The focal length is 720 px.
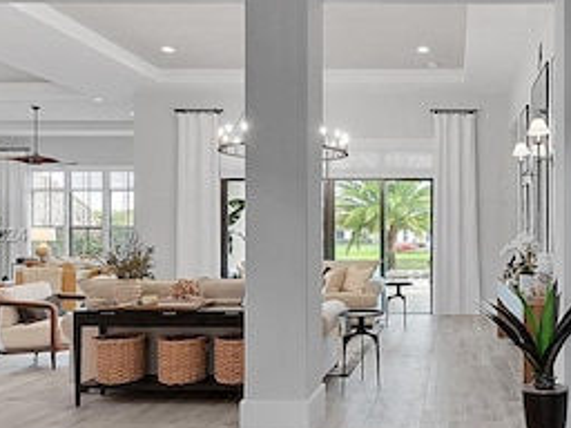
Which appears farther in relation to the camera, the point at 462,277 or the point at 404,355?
the point at 462,277

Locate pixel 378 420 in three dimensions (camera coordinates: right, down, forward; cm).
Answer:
(59, 131, 450)

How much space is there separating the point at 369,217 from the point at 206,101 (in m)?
2.84

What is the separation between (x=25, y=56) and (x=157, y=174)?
7.85 feet

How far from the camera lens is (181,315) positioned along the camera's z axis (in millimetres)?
5575

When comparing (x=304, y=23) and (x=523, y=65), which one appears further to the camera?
(x=523, y=65)

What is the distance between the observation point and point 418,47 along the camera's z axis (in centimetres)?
841

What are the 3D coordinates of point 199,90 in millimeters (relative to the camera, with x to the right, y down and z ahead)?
(-1104, -1722, 10644)

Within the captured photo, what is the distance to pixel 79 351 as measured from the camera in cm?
560

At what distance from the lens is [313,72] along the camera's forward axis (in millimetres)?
4425

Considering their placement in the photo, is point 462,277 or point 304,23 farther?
point 462,277

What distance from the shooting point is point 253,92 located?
4327mm

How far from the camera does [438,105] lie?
10.0 metres

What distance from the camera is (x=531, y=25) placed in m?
6.54

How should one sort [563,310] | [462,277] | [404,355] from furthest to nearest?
[462,277], [404,355], [563,310]

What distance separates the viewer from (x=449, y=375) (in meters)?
5.77

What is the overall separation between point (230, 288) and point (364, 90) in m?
5.09

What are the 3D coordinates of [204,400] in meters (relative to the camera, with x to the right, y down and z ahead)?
(-0.56, 1.38, 5.50)

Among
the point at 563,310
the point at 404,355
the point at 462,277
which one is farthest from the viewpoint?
the point at 462,277

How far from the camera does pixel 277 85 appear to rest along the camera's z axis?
4287 mm

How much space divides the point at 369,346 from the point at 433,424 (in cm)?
318

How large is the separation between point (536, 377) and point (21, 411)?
3.53 meters

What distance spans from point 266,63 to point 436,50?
4.69 meters
